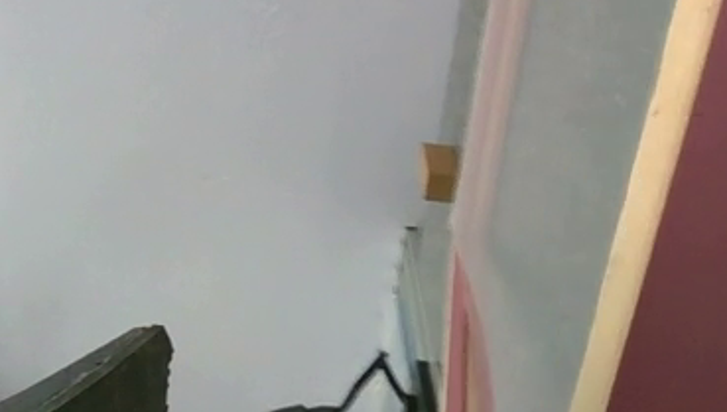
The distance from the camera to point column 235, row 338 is 36.9 in.
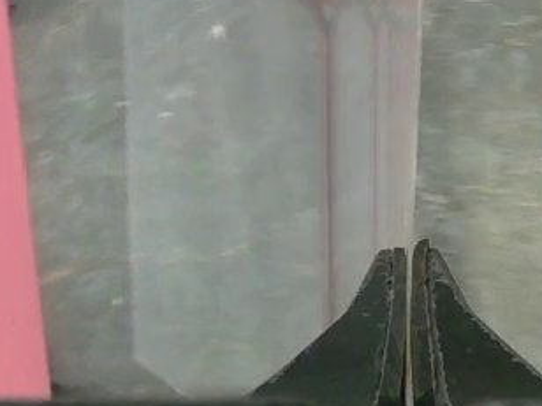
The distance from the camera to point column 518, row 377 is 3.2 in.
